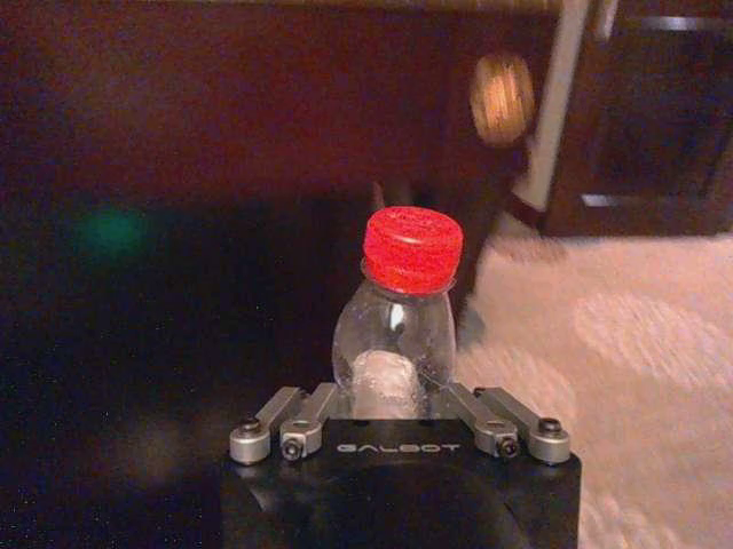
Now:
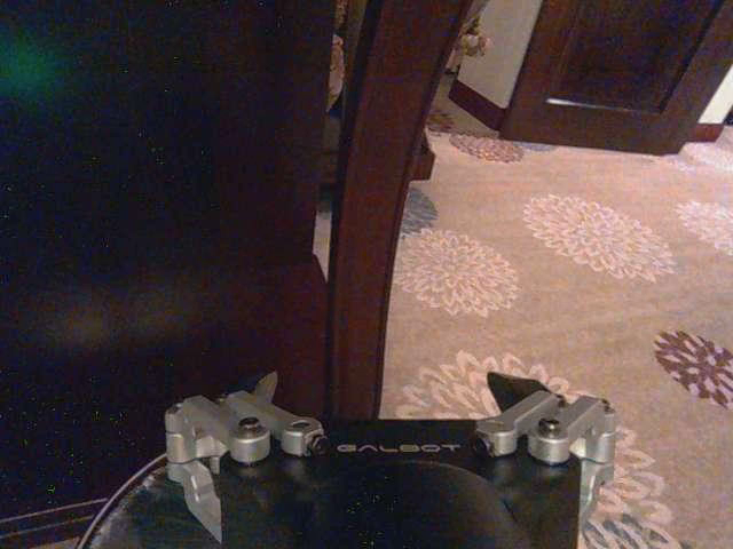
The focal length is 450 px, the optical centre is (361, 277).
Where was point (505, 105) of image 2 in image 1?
[543, 206]
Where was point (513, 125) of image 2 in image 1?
[553, 222]
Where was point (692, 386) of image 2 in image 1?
out of view
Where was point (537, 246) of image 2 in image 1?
[593, 355]
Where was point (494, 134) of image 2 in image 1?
[534, 233]
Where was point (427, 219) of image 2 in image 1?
[476, 335]
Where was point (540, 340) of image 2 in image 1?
[607, 466]
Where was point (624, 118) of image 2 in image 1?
[666, 206]
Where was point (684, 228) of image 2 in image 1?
out of view
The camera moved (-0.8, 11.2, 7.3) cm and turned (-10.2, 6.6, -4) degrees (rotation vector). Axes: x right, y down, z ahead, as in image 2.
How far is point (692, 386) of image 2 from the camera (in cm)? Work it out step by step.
Same point in image 1: out of view, so can't triangulate
Depth by eye ≈ 89.2 cm
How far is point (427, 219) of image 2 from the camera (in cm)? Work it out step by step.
Same point in image 1: (476, 335)
Lens distortion: small
With the camera's turn undone = (476, 335) rotated by (10.2, -6.6, 4) degrees = (420, 260)
Parallax in y = 260 - 219 = 41 px
Pixels from centre = 260 - 277 = -17 px
Depth = (focal length * move down - pixels from centre * move ahead) / parallax = (450 * 11.2 - (-17) * 7.3) / 41 = (5040 - (-124.1)) / 41 = 5164.1 / 41 = 126.0 cm
